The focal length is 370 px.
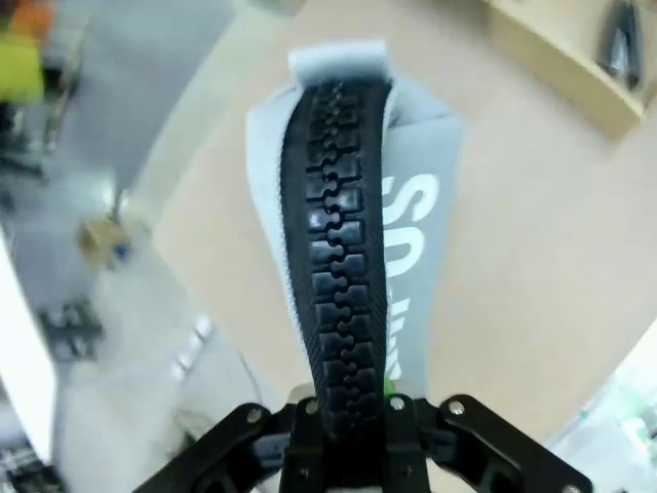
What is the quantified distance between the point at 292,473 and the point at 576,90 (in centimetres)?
39.9

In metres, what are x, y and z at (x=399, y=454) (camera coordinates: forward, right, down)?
(0.082, 0.018, 0.050)

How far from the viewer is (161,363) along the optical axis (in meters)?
1.774

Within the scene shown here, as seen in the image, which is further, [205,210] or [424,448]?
[205,210]

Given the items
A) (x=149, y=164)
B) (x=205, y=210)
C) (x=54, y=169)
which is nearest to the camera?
(x=205, y=210)

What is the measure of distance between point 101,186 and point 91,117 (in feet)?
1.587

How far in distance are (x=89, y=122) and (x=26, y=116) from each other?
100.6cm

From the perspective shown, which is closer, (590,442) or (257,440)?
(257,440)

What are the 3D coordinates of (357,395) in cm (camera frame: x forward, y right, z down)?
(9.4, 0.8, 3.8)

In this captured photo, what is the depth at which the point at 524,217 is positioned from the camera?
1.168ft

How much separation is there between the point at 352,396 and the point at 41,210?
3.105 meters

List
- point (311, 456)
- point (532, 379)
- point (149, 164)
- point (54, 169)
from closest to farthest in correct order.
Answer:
point (311, 456) < point (532, 379) < point (149, 164) < point (54, 169)

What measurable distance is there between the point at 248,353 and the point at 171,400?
160.3 cm

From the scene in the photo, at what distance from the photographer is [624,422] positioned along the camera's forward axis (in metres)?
0.391

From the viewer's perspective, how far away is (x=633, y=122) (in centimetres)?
24.5

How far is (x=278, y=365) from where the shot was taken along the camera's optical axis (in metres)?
0.474

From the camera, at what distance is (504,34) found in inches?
12.17

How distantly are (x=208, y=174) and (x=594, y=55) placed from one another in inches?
20.84

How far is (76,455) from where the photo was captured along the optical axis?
2.353 m

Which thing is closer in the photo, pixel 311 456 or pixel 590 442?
pixel 311 456

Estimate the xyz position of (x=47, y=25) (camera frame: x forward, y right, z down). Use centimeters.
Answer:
(204.5, -236.3, -190.8)

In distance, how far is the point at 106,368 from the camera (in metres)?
2.005

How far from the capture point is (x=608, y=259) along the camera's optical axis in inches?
12.59
